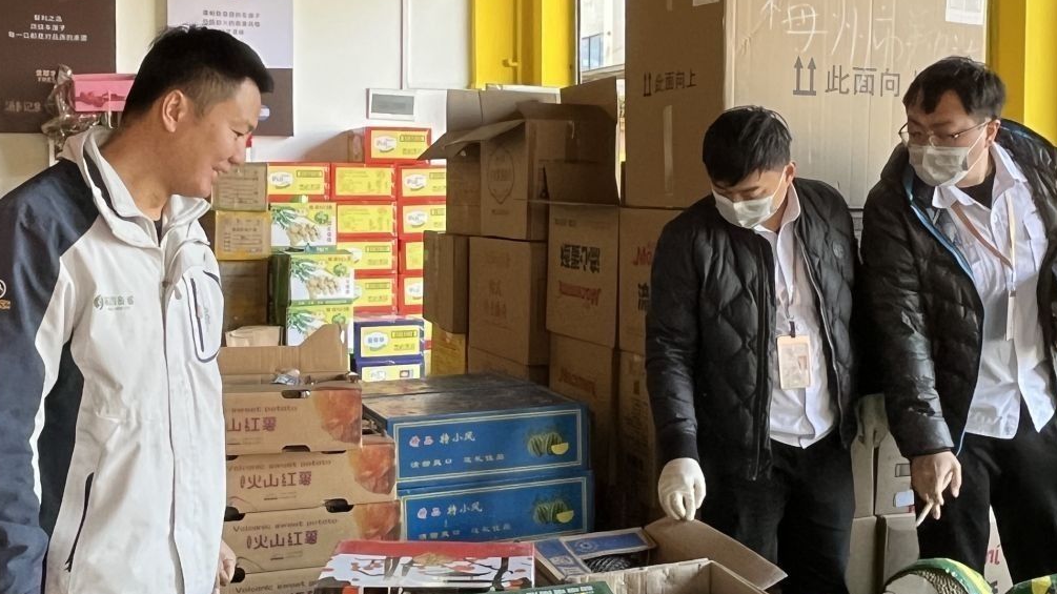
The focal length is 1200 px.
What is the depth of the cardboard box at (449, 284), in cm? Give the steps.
Edge pixels: (447, 233), (445, 331)
True size ≈ 32.0 cm
Size in pixels = √((447 - 445)² + (331 - 233)²) = 98 px
Distance from the camera = focal length × true size / size in pixels = 1200 × 32.0 / 98 = 391.8 cm
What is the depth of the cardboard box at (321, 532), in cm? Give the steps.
Edge pixels: (224, 540), (400, 519)
True size ≈ 33.9 cm
Size in pixels = √((400 - 224)² + (540 - 519)²) = 177 px
Distance from the camera = focal length × true size / size in pixels = 1200 × 33.9 / 177 = 229.8 cm
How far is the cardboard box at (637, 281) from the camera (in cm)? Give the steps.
Edge pixels: (655, 208), (619, 349)
True size ≈ 34.2 cm
Size in pixels = √((655 - 619)² + (349 - 208)²) = 146 px
Distance from the camera = focal length × true size / size in pixels = 1200 × 34.2 / 146 = 281.1 cm
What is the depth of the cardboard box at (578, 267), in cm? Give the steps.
Edge pixels: (586, 205), (582, 342)
True size ≈ 35.2 cm
Size in pixels = √((586 - 582)² + (342 - 205)²) = 137 px
Distance from the camera = focal length × true size / size in pixels = 1200 × 35.2 / 137 = 308.3 cm
